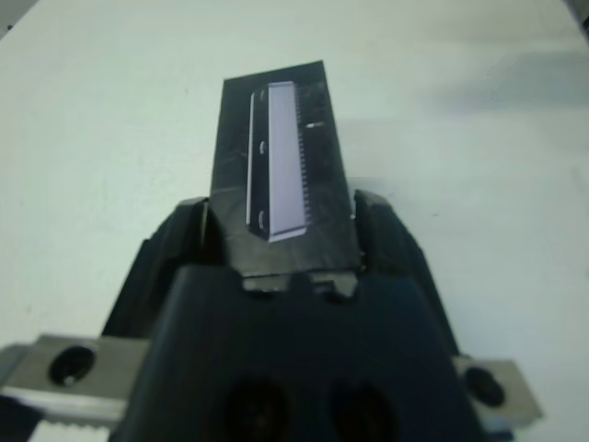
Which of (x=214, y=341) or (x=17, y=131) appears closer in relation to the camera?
(x=214, y=341)

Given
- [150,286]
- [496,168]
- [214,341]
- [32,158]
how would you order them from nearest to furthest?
1. [214,341]
2. [150,286]
3. [496,168]
4. [32,158]

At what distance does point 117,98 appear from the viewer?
229 mm

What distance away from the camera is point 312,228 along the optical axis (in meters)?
0.098

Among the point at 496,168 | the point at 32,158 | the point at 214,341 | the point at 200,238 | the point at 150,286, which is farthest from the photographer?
the point at 32,158

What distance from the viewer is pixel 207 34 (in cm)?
25.0

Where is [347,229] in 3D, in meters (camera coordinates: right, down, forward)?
(0.024, 0.003, 0.096)

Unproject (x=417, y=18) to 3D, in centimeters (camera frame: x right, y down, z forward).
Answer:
(11.1, -16.3, 21.5)

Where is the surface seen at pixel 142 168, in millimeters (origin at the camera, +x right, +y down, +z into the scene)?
(-95, -38, 190)

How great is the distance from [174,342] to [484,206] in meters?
0.163

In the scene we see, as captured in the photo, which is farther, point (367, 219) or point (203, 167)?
point (203, 167)

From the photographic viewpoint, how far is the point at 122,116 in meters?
0.217

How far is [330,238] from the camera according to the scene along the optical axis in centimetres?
9.5

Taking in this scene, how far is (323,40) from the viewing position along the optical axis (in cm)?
22.1

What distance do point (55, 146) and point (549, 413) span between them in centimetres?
33.6

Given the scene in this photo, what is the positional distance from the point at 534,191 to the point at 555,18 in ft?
0.541

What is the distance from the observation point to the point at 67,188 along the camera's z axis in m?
0.191

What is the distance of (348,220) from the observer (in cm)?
9.8

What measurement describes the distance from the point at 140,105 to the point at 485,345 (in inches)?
10.73

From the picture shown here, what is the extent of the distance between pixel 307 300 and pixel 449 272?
109mm

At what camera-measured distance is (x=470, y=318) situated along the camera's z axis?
0.124m

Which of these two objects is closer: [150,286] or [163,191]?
[150,286]

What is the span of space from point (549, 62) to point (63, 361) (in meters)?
0.295
